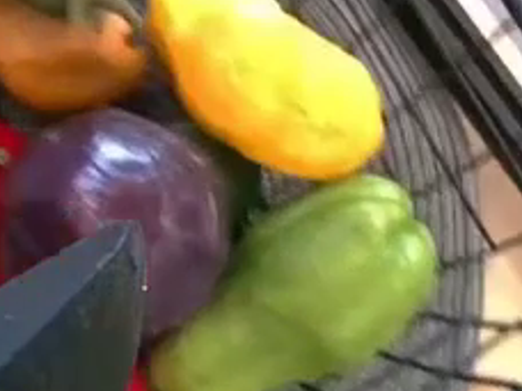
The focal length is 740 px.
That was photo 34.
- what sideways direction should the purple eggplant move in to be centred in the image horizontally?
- Right.
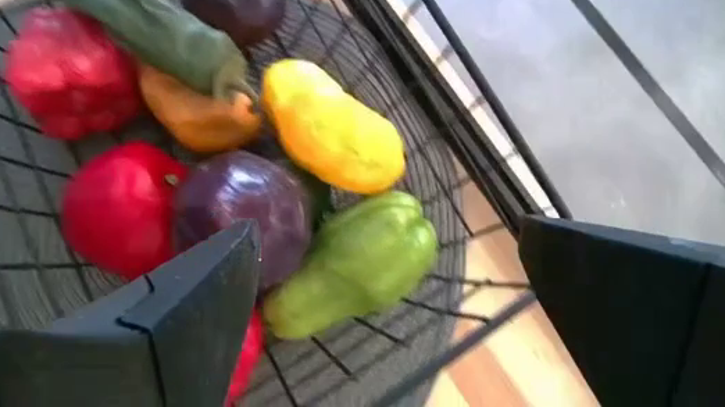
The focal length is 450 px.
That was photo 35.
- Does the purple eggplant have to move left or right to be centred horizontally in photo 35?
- Right.
